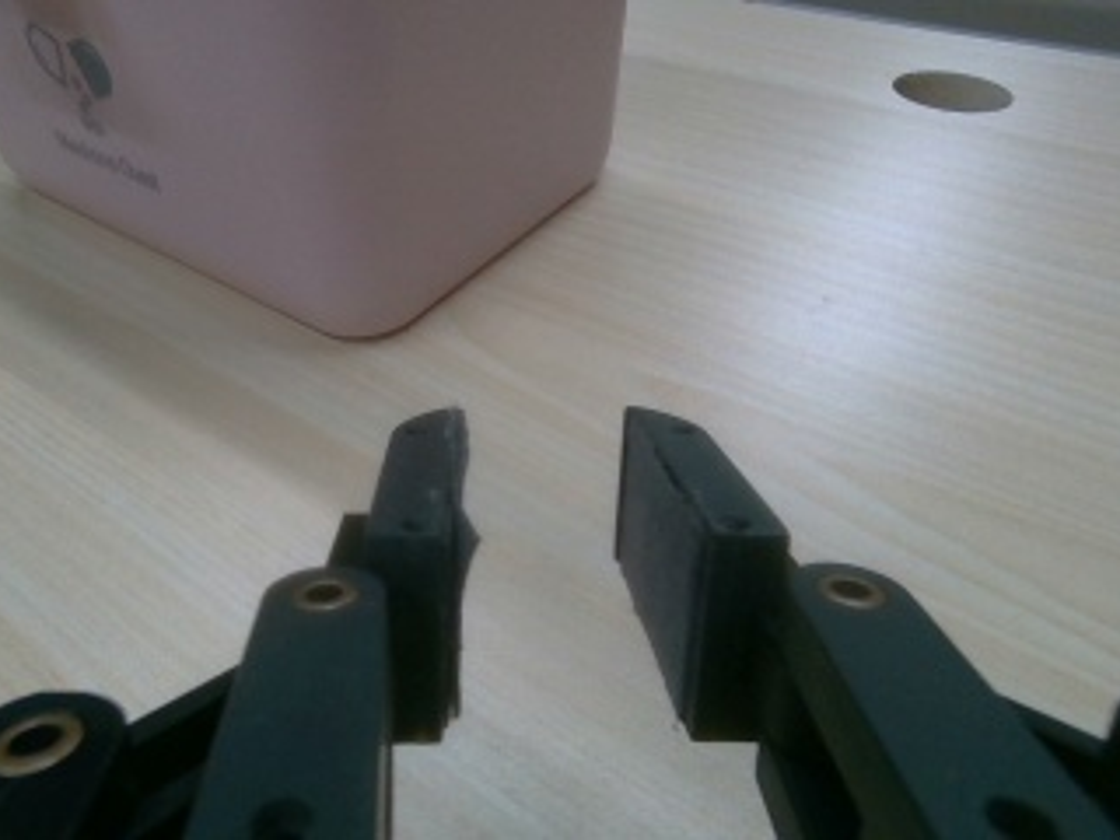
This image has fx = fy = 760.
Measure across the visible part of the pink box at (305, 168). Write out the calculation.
True size ≈ 22.7 cm
Endpoints: (15, 168), (596, 168)
Size in the image = 596 − 15 = 581 px
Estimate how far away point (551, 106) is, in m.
0.24
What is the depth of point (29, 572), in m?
0.17
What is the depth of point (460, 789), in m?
0.13
